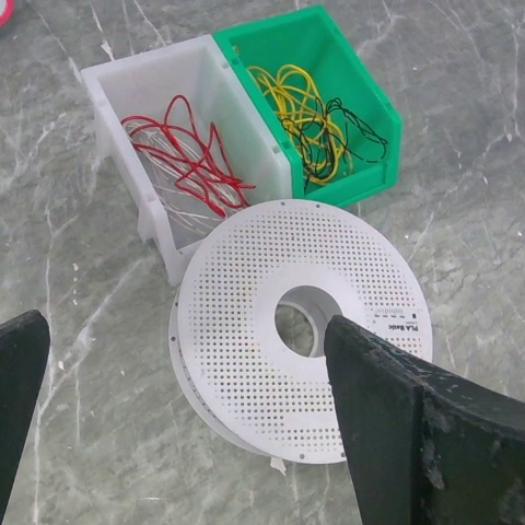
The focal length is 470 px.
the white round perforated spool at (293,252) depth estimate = 0.368 m
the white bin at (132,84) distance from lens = 0.411 m
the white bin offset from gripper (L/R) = 0.059 m left
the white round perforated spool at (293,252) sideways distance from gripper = 0.074 m right
